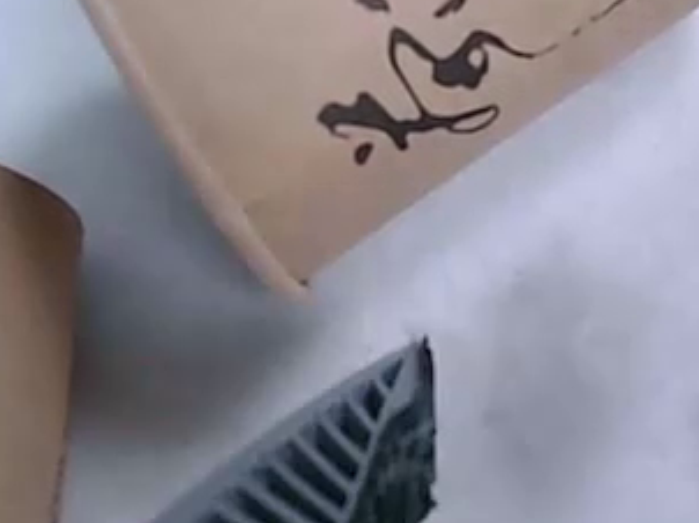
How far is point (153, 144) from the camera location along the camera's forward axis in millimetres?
201

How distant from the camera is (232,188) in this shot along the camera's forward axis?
0.123m

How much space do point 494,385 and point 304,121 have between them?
6.3 centimetres

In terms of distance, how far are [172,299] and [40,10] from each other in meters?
0.070

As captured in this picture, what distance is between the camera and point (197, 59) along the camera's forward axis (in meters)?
0.117

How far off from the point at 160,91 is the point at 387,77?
26 mm

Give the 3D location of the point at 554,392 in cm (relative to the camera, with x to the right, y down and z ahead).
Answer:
(3.2, 2.1, 16.2)

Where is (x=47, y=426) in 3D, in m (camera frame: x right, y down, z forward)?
(-0.041, 0.022, 0.152)

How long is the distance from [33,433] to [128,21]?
0.062m

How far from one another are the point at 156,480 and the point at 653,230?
93 millimetres

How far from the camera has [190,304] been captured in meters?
0.190

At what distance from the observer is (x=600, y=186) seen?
0.166 m

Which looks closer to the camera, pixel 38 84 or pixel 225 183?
pixel 225 183

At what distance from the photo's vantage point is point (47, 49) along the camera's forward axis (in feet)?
0.704

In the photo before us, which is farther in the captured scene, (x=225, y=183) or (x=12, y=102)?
(x=12, y=102)

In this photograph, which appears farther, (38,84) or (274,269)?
(38,84)

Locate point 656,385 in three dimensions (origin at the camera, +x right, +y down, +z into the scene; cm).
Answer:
(4.7, 1.9, 15.7)

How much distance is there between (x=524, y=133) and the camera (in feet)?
0.570

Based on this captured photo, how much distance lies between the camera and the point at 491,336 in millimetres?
168

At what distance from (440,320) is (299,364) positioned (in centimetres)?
2.5

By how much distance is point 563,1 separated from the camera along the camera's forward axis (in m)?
0.129
